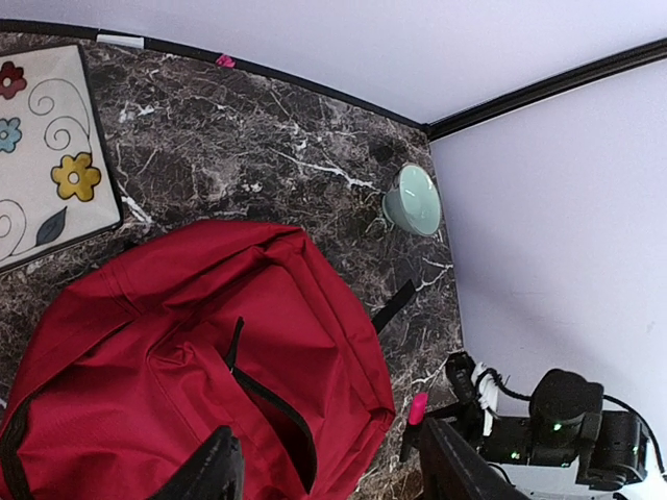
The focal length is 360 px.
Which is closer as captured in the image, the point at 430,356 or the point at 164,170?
the point at 164,170

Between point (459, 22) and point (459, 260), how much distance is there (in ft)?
1.694

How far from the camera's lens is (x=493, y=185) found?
0.707 metres

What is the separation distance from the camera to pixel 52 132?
0.829 feet

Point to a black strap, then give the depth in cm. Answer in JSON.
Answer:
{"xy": [395, 304], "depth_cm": 55.4}

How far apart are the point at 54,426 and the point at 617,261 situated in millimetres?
823

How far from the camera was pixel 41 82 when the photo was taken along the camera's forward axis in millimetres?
243

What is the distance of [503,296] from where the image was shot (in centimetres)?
70.0

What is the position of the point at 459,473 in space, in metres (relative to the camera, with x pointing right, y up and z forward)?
(0.028, -0.047, 0.061)

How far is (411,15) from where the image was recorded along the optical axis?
0.406 meters

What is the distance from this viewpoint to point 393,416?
1.377 ft

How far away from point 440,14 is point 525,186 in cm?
40.7

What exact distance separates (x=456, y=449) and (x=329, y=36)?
0.504m

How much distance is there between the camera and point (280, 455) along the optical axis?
1.011 feet

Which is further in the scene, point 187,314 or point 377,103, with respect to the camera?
point 377,103

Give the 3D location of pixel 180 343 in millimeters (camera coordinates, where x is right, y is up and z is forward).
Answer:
(-115, -74, 266)

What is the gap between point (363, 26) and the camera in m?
0.423

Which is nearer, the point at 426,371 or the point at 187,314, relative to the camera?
the point at 187,314
